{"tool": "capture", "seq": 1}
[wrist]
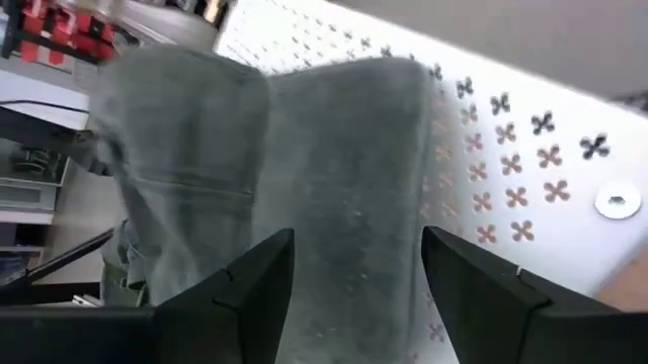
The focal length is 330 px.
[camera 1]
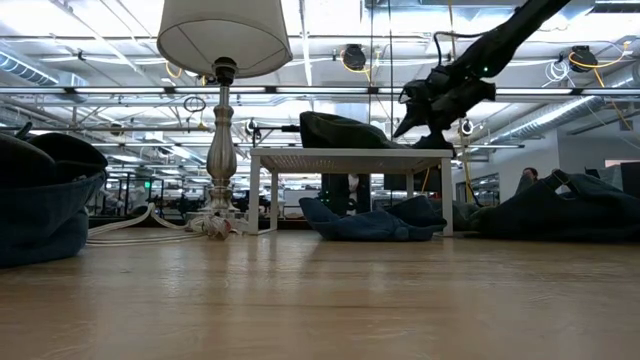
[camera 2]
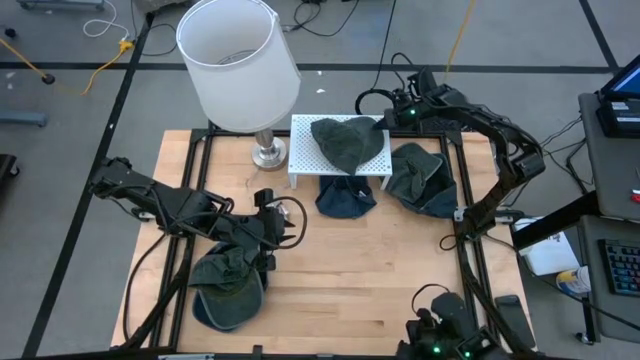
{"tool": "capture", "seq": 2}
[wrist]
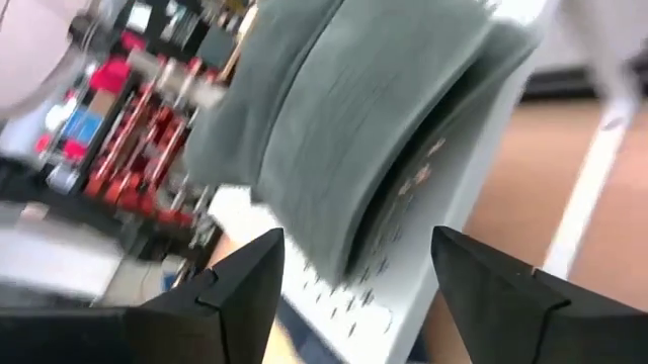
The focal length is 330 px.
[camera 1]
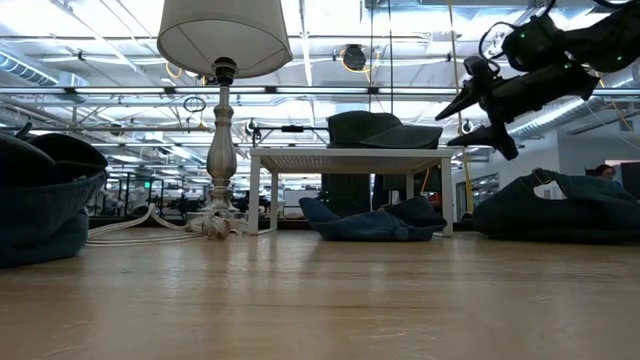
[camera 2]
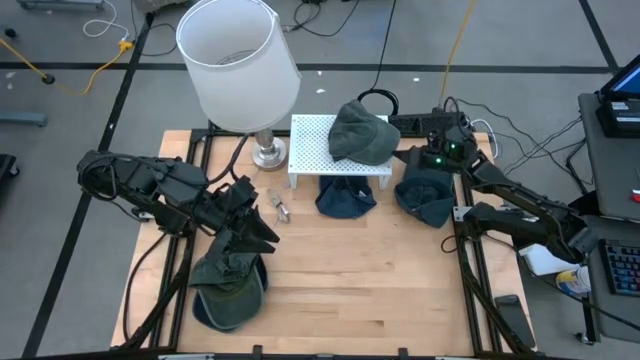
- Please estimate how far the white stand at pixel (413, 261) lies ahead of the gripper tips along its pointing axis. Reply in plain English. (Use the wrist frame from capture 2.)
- 2.3 centimeters more.
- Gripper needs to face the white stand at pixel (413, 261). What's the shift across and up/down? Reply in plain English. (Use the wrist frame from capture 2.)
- Just 2.7 centimeters to the right and 2.4 centimeters down.
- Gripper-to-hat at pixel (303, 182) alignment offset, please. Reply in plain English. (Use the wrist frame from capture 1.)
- The move is 2.1 centimeters to the left and 0.3 centimeters up.
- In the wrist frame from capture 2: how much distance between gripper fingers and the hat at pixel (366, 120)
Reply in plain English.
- About 5.5 centimeters from the hat at pixel (366, 120).
